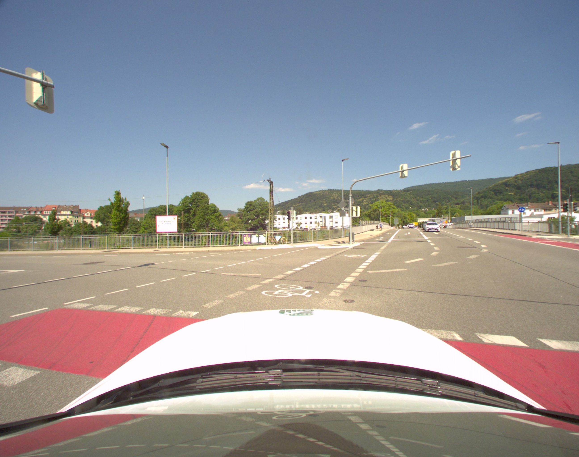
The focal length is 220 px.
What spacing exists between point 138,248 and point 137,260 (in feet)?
33.0

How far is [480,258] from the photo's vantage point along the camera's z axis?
30.2 feet

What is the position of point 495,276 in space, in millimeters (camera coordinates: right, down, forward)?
(5529, 1338, 5946)

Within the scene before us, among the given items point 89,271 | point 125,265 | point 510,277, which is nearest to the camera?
point 510,277

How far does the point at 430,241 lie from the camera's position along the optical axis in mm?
18113

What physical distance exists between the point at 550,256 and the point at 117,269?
18.5m

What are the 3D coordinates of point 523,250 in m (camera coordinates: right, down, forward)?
(12.28, 1.22, 11.56)

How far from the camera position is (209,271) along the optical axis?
8.07m

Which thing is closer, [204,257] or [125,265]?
[125,265]

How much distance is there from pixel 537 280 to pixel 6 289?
14.7 metres

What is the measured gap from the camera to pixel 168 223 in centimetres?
1946

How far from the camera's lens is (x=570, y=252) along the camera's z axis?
10732mm

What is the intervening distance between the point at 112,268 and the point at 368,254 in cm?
1192

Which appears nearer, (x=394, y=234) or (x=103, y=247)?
(x=103, y=247)

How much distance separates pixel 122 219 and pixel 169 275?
1846 cm

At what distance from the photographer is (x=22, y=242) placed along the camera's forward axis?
808 inches

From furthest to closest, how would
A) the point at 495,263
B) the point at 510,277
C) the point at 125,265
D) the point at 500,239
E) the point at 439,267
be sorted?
the point at 500,239 → the point at 125,265 → the point at 495,263 → the point at 439,267 → the point at 510,277

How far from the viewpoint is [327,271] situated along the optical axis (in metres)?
7.38

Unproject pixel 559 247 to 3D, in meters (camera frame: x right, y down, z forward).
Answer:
(15.24, 1.16, 12.40)

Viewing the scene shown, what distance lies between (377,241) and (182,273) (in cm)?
1786

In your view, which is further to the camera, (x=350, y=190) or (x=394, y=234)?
(x=394, y=234)

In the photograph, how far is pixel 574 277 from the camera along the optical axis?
5665 mm

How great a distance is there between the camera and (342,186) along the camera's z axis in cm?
2574
